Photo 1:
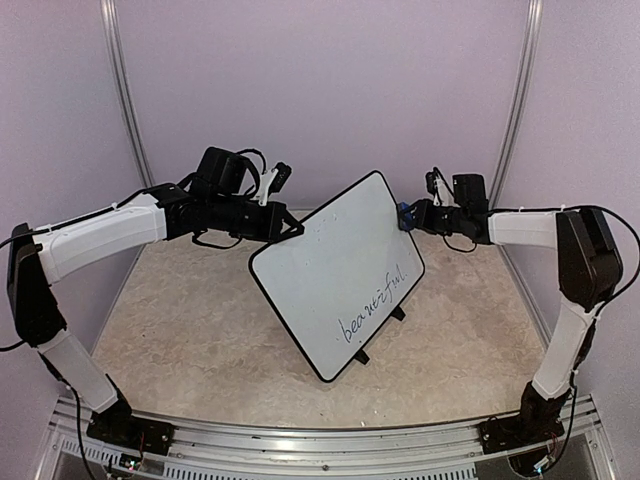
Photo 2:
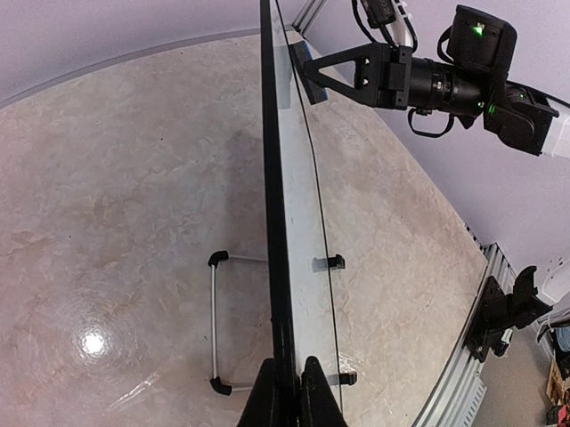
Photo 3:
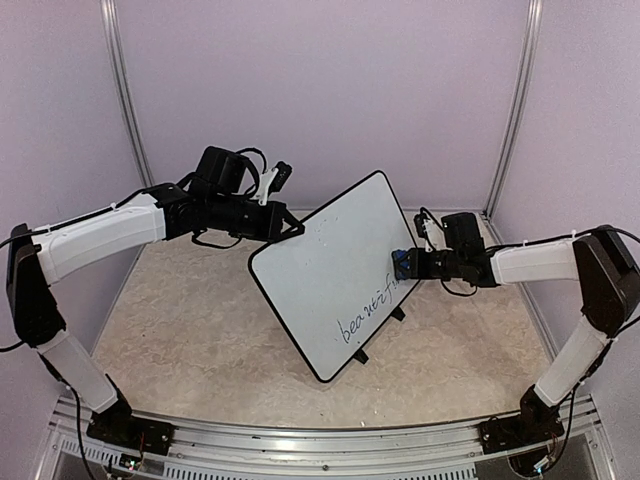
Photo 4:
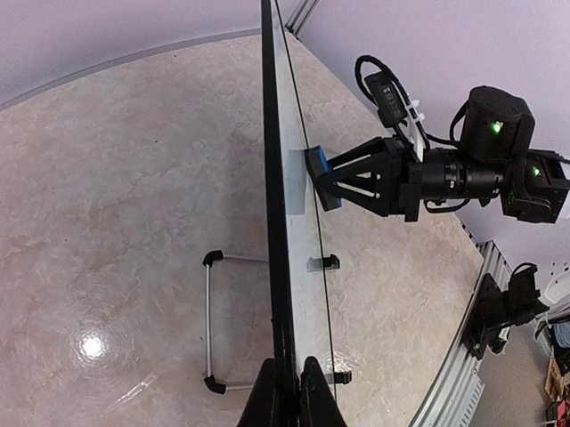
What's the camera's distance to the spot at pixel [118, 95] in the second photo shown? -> 380 millimetres
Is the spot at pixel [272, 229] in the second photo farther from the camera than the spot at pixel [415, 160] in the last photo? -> No
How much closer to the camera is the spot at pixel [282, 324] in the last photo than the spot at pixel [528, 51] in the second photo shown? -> 328 millimetres
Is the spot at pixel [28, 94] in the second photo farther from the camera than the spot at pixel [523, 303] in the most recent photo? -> No
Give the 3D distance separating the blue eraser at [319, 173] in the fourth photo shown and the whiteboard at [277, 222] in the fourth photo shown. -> 239 millimetres
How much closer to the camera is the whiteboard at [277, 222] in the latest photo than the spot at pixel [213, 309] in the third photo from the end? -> 230 millimetres
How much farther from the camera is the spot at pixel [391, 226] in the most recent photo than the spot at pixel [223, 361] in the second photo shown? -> 207 millimetres
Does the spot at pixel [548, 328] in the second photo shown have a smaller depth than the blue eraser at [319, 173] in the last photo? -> No
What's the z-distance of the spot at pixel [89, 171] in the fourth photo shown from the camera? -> 326 millimetres
